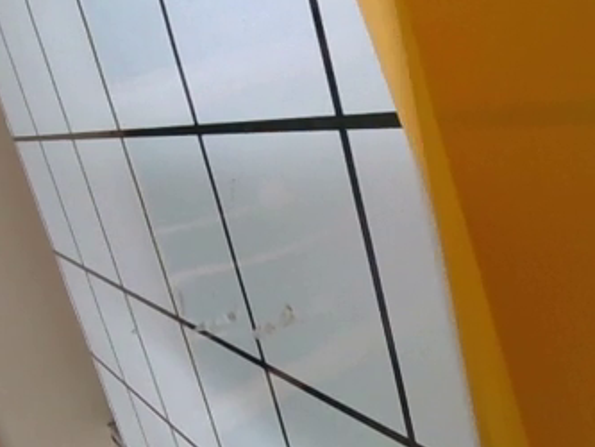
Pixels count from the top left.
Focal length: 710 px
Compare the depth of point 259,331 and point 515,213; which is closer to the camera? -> point 515,213
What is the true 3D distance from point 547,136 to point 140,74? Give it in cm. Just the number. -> 21.7
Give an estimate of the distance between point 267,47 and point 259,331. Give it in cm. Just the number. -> 12.5
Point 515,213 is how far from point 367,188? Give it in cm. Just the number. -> 5.4
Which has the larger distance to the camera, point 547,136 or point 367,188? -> point 367,188
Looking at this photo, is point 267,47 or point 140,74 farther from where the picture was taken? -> point 140,74
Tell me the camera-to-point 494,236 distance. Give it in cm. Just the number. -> 14.9
